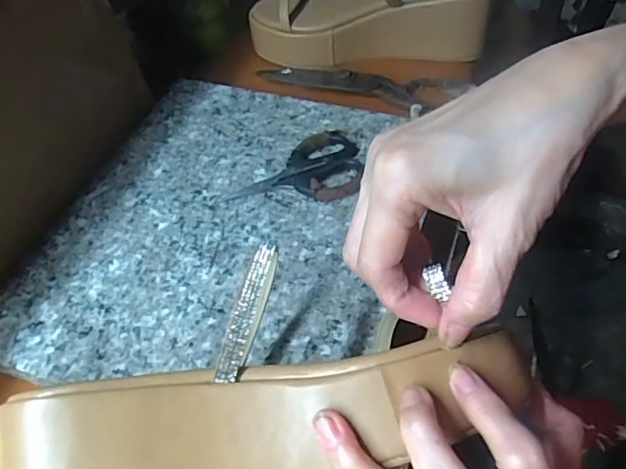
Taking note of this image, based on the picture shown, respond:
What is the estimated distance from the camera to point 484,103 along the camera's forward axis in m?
0.204

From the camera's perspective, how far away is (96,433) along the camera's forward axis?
0.214m

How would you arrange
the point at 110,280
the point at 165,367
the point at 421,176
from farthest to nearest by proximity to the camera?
1. the point at 110,280
2. the point at 165,367
3. the point at 421,176

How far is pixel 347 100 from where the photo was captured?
508mm

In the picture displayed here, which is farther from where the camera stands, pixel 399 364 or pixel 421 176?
pixel 399 364

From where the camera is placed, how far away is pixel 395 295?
226 mm

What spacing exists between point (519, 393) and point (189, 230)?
257 millimetres

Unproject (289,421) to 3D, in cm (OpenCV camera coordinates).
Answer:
(-1.0, 7.9, 22.4)

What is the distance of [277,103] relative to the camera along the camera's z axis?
0.484 m

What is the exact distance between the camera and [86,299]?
36.8cm

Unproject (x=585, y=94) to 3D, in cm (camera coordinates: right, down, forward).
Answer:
(9.9, -5.1, 19.2)

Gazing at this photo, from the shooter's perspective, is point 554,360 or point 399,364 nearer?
point 399,364

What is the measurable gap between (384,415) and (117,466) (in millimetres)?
108

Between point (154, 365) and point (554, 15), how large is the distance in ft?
3.818

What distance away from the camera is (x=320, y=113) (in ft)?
1.549

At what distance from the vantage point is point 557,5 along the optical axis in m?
1.123

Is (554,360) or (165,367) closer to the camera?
(165,367)

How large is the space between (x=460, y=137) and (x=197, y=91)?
0.363 metres

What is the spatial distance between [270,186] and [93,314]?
6.13 inches

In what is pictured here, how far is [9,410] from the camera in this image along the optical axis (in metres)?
0.219

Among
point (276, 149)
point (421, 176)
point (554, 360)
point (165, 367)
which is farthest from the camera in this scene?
point (554, 360)

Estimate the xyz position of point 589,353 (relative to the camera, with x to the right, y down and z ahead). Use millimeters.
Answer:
(510, 220, 959)

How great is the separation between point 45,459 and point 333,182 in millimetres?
273
